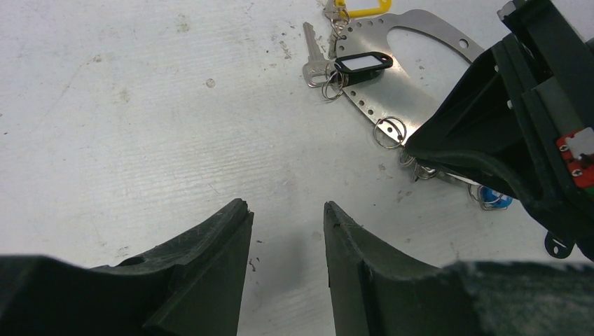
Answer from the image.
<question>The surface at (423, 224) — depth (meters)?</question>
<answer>Around 0.226 m</answer>
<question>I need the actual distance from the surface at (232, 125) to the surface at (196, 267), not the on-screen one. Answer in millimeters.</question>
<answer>Around 153 mm</answer>
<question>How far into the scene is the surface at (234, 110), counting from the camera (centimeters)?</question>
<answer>Around 21.6 cm</answer>
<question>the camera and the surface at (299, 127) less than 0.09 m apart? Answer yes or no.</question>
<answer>No</answer>
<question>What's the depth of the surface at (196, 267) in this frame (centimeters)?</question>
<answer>Around 7.3 cm</answer>
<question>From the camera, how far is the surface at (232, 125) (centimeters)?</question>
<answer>Around 21.4 cm</answer>
